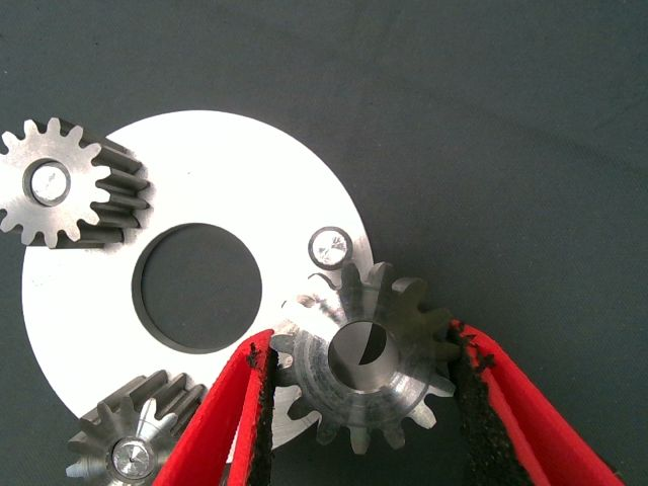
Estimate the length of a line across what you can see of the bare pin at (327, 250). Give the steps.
Physical size ≈ 1.4 cm
Edges: (315, 263), (345, 232)
Size in pixels = √((345 − 315)² + (263 − 232)²) = 43 px
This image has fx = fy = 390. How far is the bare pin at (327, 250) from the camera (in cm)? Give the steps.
Depth = focal length × physical size ÷ size in pixels = 390 × 1.4 ÷ 43 = 12.7 cm
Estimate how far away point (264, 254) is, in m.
0.15
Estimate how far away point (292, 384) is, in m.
0.09
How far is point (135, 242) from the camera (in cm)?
15.2
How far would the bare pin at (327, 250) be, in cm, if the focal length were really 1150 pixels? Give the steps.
Depth = focal length × physical size ÷ size in pixels = 1150 × 1.4 ÷ 43 = 37.4 cm
